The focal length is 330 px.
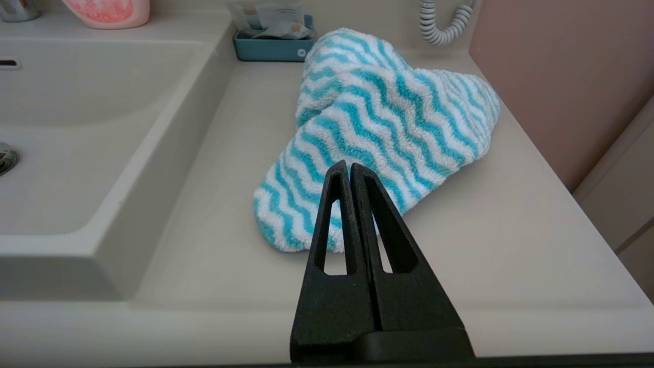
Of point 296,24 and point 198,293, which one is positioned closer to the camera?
point 198,293

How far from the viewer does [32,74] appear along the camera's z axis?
1.401ft

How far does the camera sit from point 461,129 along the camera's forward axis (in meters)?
0.270

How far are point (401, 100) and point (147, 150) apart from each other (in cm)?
20.9

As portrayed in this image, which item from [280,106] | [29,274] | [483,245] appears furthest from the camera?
[280,106]

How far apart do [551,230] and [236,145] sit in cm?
30.6

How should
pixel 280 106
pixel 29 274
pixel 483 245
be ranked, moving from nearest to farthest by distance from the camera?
pixel 29 274 → pixel 483 245 → pixel 280 106

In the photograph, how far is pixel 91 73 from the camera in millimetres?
422

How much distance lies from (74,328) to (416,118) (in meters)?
0.284

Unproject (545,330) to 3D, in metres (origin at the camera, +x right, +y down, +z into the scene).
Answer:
(0.143, 0.096, 0.218)

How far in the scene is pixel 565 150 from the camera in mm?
632

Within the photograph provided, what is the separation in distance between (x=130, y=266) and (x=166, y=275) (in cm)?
2.6

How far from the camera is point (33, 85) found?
1.422 ft

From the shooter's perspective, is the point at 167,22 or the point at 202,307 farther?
the point at 167,22

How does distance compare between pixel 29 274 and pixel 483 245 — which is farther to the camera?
pixel 483 245

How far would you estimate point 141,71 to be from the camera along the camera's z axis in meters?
0.418

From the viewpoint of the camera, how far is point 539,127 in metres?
0.601

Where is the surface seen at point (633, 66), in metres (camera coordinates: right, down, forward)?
(0.477, -0.186, 0.516)

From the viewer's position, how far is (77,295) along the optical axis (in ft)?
0.749

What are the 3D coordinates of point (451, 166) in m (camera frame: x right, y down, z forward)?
(0.098, -0.015, 0.264)

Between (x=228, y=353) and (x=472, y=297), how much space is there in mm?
171

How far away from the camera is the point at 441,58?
1.582 ft

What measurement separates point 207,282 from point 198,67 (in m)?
0.242
